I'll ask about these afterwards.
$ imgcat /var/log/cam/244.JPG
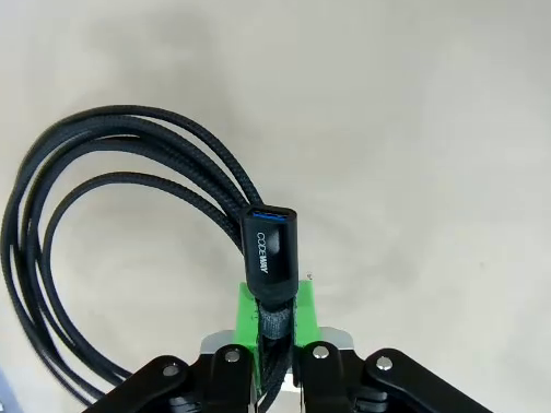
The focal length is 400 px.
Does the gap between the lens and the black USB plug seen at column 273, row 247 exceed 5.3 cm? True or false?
True
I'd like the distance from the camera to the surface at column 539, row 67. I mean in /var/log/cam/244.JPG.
Roughly 19.2 cm
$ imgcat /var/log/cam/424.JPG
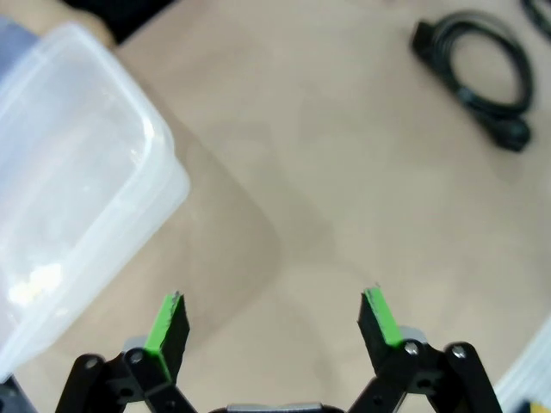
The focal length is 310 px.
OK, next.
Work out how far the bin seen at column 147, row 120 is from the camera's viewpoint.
Roughly 17.4 cm
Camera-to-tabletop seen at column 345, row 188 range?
Roughly 27.7 cm
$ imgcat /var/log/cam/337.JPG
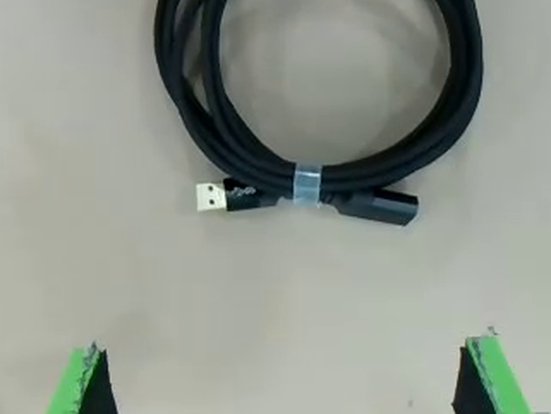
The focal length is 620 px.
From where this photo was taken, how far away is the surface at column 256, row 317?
Roughly 27.9 cm
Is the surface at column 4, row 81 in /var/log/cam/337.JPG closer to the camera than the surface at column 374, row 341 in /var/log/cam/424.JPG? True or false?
False
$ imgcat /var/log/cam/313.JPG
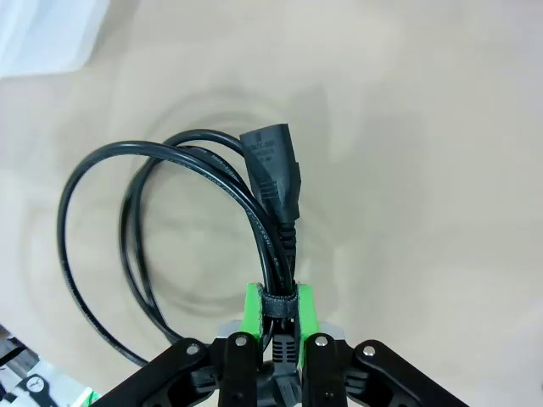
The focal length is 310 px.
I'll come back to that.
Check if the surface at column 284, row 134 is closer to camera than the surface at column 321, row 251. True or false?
True
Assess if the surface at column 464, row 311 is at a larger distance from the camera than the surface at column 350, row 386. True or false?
True
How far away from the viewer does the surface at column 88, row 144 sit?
Roughly 21.9 cm
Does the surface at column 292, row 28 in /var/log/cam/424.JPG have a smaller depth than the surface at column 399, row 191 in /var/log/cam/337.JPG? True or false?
False
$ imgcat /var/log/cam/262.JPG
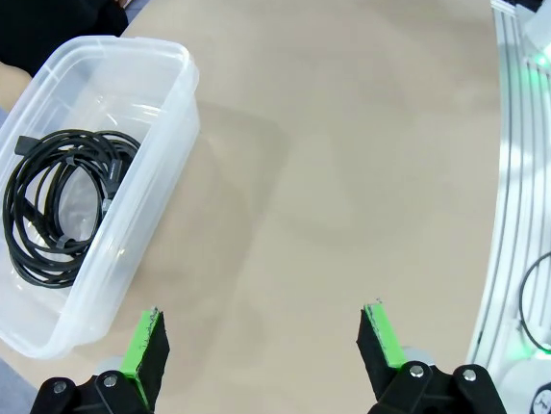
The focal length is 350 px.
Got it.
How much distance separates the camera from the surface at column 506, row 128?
Roughly 55.7 cm
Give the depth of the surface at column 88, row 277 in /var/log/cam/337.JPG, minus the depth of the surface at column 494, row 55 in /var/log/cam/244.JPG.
8.5 cm
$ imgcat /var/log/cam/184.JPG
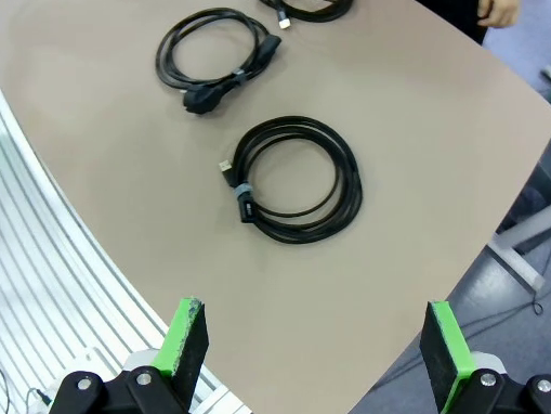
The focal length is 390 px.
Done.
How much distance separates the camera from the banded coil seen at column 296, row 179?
Roughly 47.0 cm
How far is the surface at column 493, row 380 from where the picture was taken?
Roughly 8.4 cm
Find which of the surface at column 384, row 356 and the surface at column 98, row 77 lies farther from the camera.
The surface at column 98, row 77
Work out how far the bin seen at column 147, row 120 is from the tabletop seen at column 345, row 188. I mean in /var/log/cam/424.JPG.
Roughly 17.9 cm
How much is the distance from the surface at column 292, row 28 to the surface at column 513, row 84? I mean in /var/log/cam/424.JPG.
Roughly 27.5 cm
